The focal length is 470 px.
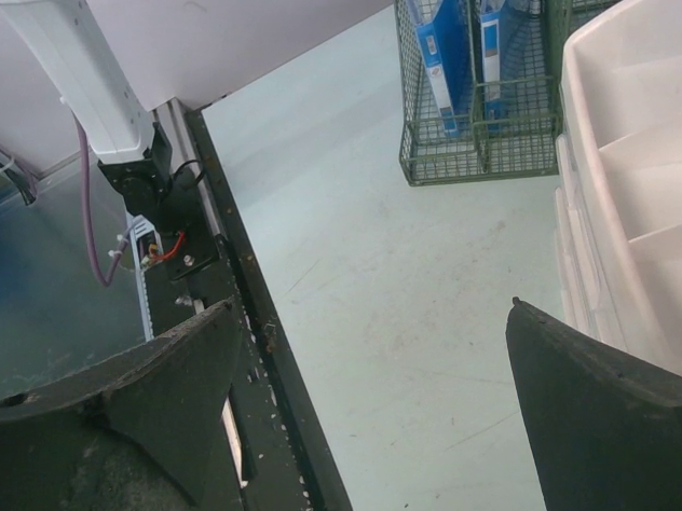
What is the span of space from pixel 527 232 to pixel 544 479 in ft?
1.348

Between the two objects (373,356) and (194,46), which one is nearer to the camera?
(373,356)

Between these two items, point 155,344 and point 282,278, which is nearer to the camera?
point 155,344

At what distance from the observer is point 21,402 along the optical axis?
0.258 ft

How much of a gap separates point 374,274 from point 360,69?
0.378 meters

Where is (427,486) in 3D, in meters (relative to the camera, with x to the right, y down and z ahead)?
(0.075, 0.199, 0.394)

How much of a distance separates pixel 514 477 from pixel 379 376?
150 mm

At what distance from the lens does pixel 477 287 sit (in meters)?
0.473

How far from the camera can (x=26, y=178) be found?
2.792ft

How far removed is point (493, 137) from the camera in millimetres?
568

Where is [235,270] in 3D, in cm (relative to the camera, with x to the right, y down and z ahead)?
(-13.2, 1.8, 60.4)

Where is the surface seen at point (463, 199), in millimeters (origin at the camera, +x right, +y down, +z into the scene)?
(144, -65, 537)

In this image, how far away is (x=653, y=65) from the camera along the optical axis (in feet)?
0.932

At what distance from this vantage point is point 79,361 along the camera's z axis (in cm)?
60.4

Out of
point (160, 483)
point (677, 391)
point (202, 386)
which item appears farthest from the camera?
point (202, 386)

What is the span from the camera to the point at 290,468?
0.441 m

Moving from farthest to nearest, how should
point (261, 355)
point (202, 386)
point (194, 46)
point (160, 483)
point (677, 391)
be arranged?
point (194, 46) → point (261, 355) → point (202, 386) → point (160, 483) → point (677, 391)

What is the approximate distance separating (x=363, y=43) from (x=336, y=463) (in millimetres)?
640

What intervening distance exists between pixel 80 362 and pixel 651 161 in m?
0.639

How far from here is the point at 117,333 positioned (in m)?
0.607

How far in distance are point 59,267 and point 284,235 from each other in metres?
0.366

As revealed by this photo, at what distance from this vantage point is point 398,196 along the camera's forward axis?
0.573 meters
